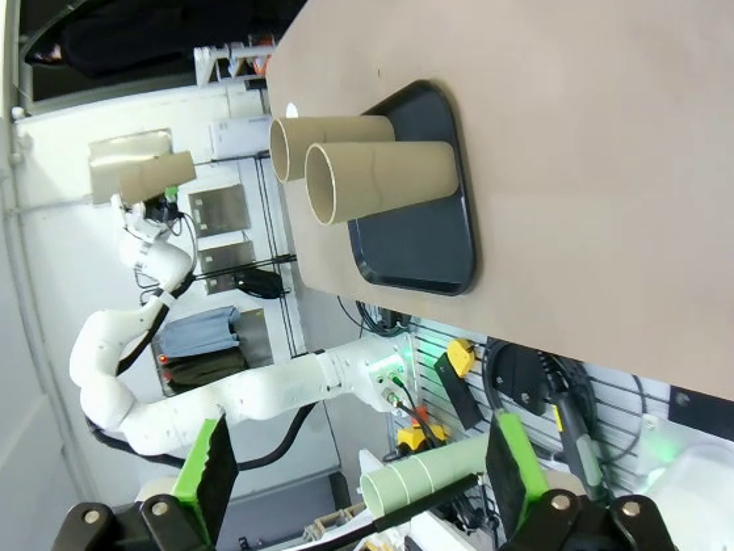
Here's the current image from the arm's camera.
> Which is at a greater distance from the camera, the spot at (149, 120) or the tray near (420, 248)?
The spot at (149, 120).
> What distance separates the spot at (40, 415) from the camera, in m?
3.137 meters.
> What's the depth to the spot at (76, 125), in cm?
369.5 centimeters.
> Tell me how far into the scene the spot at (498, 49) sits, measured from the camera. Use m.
0.421 meters.
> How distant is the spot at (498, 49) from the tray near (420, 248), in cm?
29.5 centimeters.
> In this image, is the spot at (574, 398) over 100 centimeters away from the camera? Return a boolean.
False
